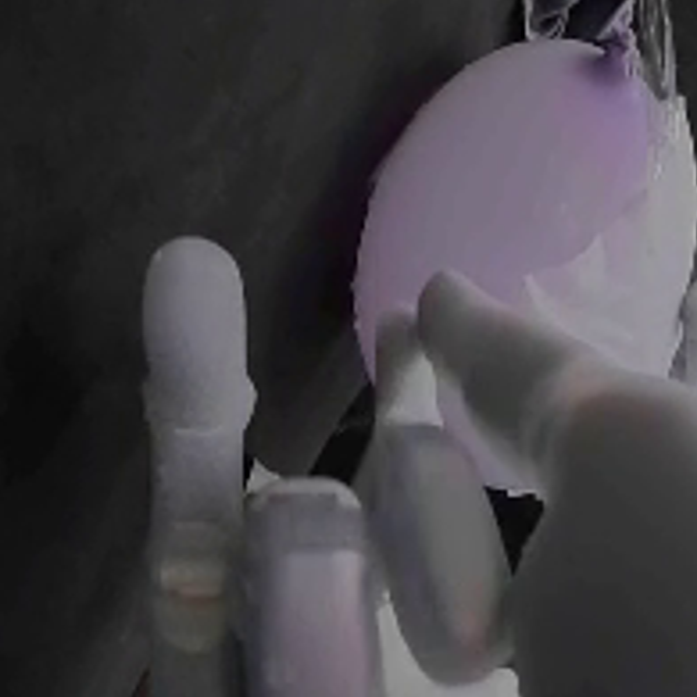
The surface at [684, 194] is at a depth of 15.1cm.
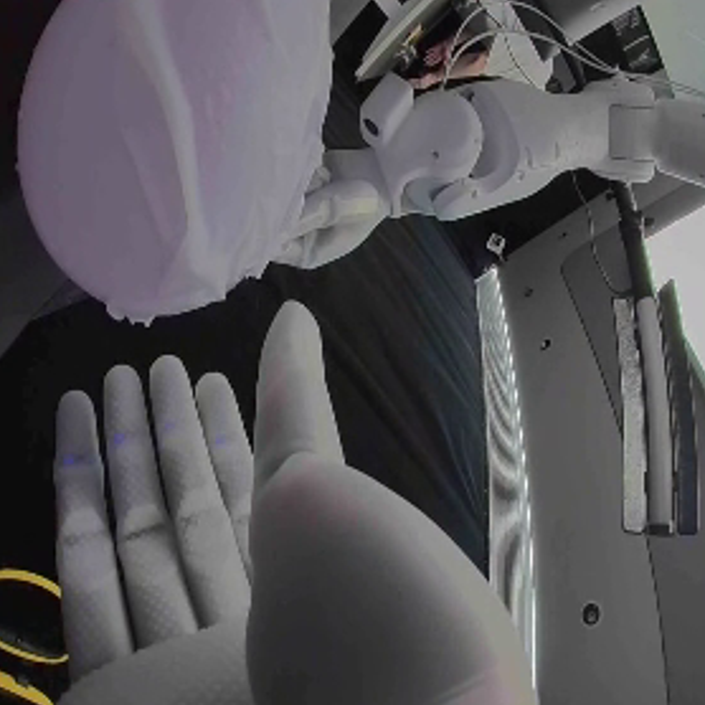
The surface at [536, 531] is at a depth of 132.7cm.
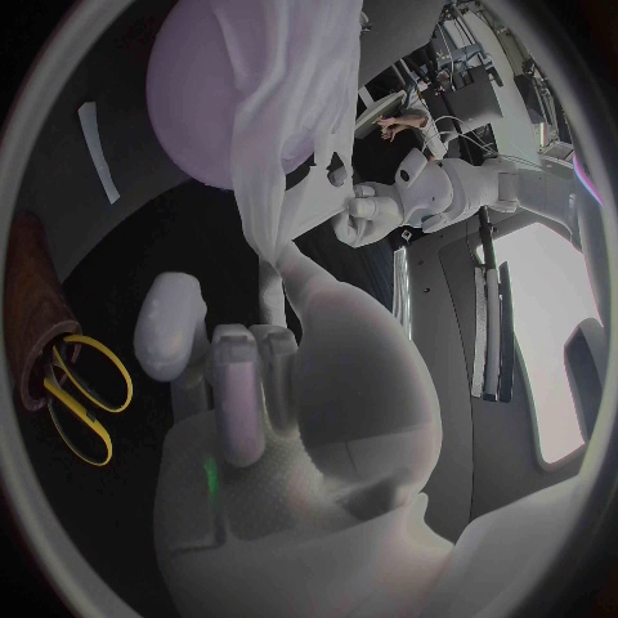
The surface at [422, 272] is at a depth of 200.4cm.
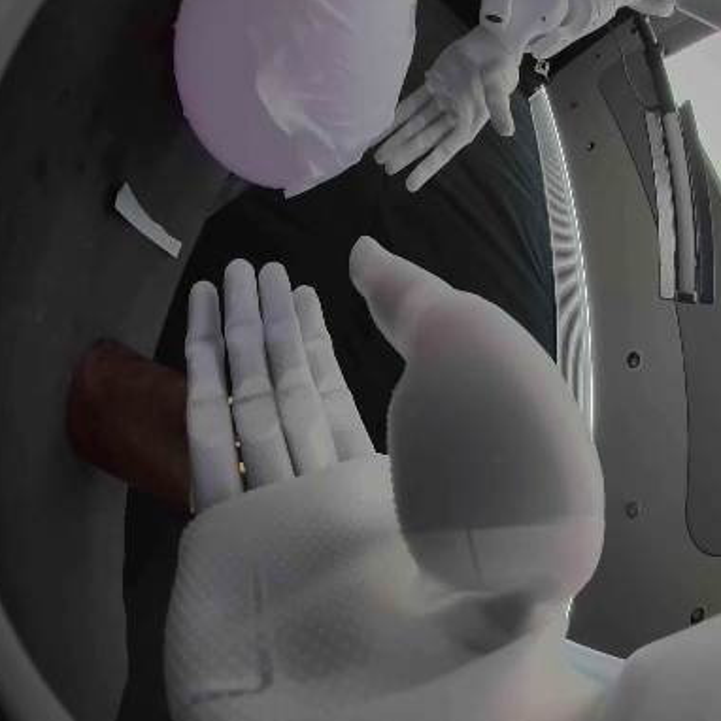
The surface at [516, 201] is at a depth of 119.9cm.
